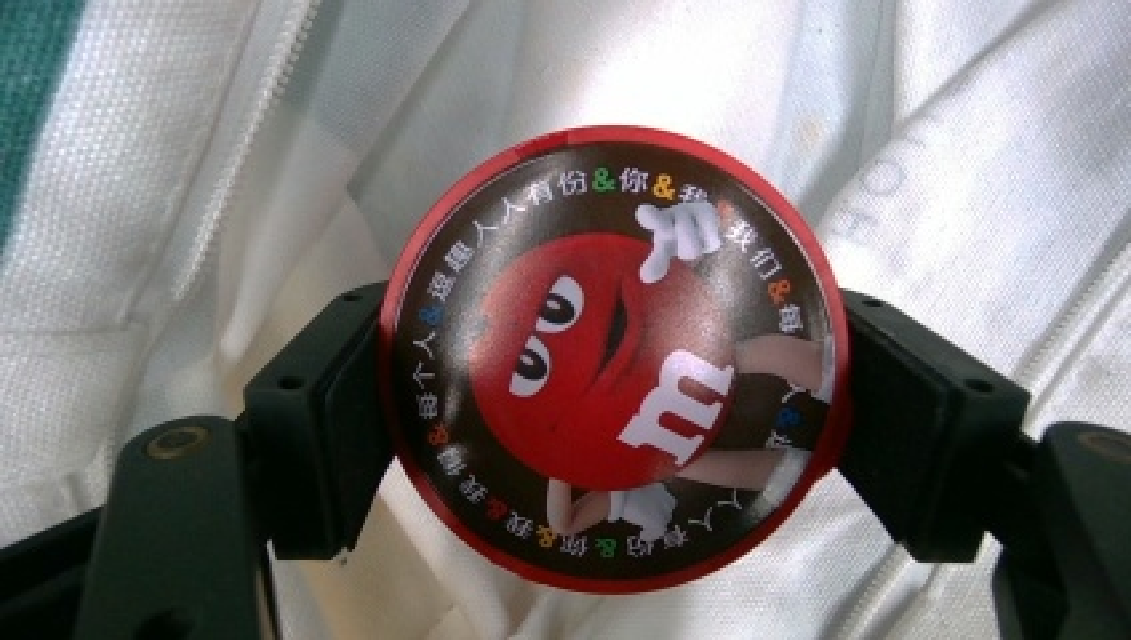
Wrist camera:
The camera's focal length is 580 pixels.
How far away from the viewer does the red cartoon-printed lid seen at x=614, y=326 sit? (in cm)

Looks like 7.0 centimeters.

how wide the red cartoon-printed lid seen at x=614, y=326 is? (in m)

My estimate is 0.058 meters.

